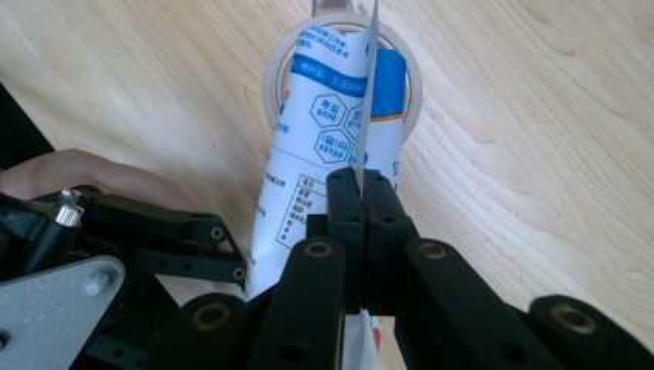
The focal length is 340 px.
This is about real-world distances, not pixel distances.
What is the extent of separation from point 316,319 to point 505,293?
25.9 cm

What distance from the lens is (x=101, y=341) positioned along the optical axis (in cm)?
12.2

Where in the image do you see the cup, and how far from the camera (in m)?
[278,62], 0.165 m

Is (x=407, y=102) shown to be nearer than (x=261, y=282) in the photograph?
No

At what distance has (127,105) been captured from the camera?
25.1 cm

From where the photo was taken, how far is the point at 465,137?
262mm

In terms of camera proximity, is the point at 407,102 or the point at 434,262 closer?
the point at 434,262

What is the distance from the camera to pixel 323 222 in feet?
0.309

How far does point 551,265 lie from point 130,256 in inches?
11.41

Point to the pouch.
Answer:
(309, 154)

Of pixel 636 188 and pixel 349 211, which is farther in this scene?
pixel 636 188

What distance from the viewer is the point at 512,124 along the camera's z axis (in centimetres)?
26.4

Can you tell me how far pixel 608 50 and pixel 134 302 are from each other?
37.0 cm

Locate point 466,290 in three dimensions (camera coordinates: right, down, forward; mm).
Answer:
(26, 19, 61)

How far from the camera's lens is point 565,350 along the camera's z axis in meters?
0.051

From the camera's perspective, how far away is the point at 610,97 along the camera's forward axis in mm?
269

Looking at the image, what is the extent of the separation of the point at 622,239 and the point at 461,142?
15.2cm

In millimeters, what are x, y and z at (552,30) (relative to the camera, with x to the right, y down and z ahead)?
(183, -125, 268)

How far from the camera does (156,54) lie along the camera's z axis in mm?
253
